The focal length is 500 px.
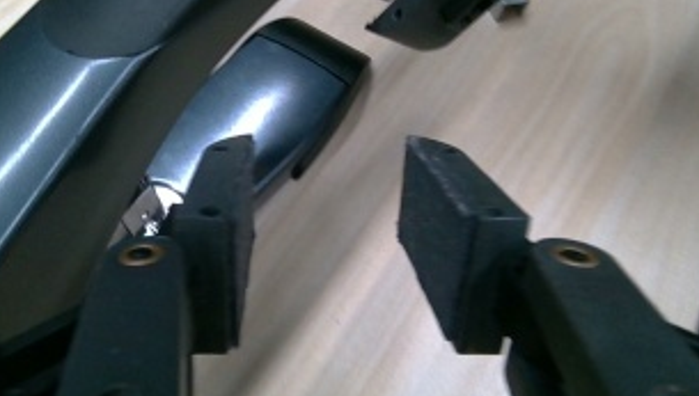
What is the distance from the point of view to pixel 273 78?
181 mm

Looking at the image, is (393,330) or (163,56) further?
(393,330)

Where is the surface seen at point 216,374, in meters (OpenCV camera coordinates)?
(-0.041, 0.054, 0.150)

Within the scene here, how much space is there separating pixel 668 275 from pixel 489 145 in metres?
0.073

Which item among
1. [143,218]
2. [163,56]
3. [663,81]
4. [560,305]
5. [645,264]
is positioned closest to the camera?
[560,305]

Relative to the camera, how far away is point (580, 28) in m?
0.228

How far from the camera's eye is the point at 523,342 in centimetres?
7.9

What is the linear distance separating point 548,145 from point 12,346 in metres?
0.187

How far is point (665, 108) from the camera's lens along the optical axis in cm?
21.3

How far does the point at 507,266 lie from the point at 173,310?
5.3 cm

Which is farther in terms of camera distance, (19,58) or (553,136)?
(553,136)

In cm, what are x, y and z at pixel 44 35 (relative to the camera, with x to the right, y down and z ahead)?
(-5.7, -3.1, 8.7)

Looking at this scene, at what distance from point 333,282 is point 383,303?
0.058 ft

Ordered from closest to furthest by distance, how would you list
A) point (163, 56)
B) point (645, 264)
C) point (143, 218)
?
point (163, 56)
point (143, 218)
point (645, 264)

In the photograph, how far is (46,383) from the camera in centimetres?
6.0

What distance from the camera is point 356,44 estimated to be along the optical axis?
8.31 inches

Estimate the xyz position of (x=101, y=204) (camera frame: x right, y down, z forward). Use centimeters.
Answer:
(-5.0, 0.1, 9.5)

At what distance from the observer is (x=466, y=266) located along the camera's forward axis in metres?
0.084

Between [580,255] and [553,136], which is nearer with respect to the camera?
[580,255]

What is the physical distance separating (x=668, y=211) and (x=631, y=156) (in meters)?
0.024

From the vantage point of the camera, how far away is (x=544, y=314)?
72 millimetres

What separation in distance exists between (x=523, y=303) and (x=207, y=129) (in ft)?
0.406

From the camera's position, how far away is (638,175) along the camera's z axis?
197 millimetres
